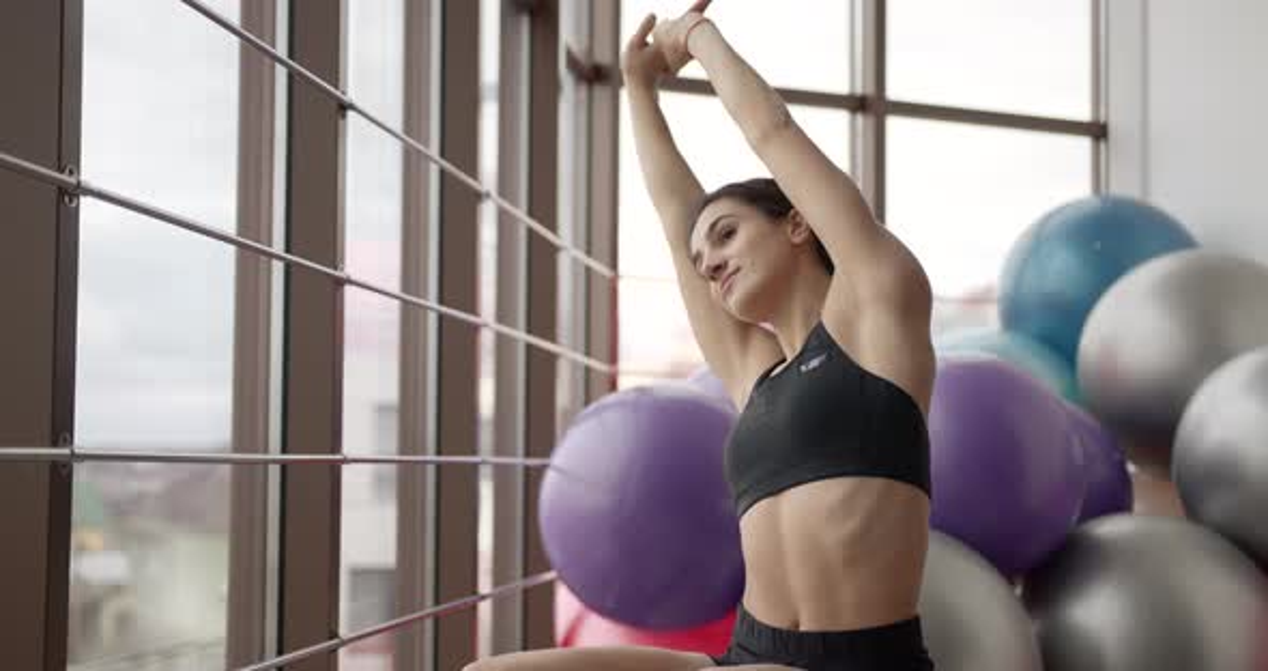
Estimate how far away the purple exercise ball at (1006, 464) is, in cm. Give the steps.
Endpoints: (1006, 361), (1006, 574)
True size ≈ 34.8 cm
Size in the image = 574 − 361 = 213 px
Focal length ≈ 1530 px
Distance from the camera = focal length × true size ÷ size in the image = 1530 × 34.8 ÷ 213 = 250.0 cm
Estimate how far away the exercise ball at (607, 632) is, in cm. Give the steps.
Endpoints: (554, 615), (733, 626)
True size ≈ 31.8 cm
Size in the image = √((733 − 554)² + (626 − 615)²) = 179 px
Distance from the camera = focal length × true size ÷ size in the image = 1530 × 31.8 ÷ 179 = 271.8 cm
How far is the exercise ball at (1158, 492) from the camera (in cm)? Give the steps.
Endpoints: (1132, 509), (1184, 509)
True size ≈ 12.2 cm
Size in the image = 1184 − 1132 = 52 px
Distance from the camera = focal length × true size ÷ size in the image = 1530 × 12.2 ÷ 52 = 359.0 cm
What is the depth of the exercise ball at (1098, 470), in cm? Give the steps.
Endpoints: (1073, 403), (1083, 522)
True size ≈ 23.5 cm
Size in the image = √((1083 − 1073)² + (522 − 403)²) = 119 px
Distance from the camera = focal length × true size ÷ size in the image = 1530 × 23.5 ÷ 119 = 302.1 cm
